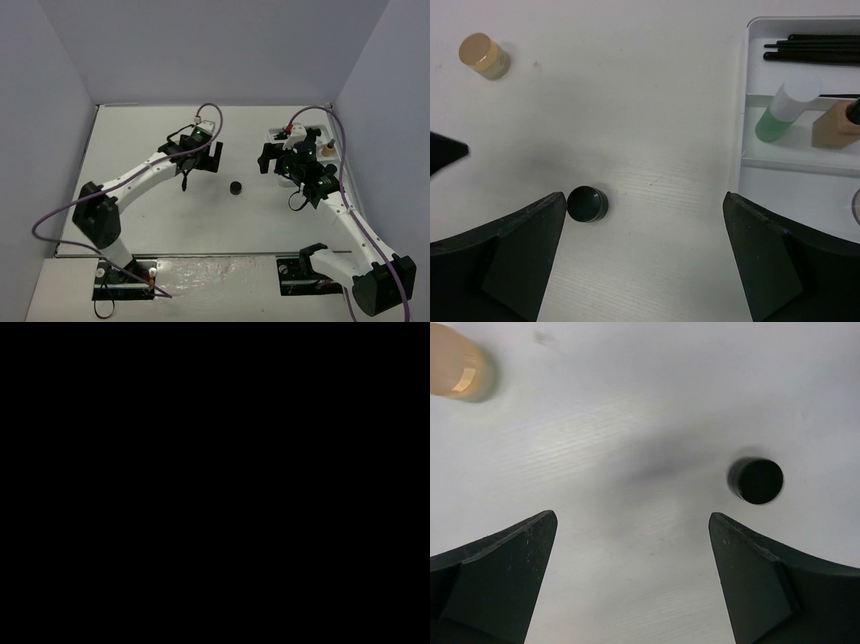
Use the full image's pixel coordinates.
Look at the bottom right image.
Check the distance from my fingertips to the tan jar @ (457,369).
19.7 cm
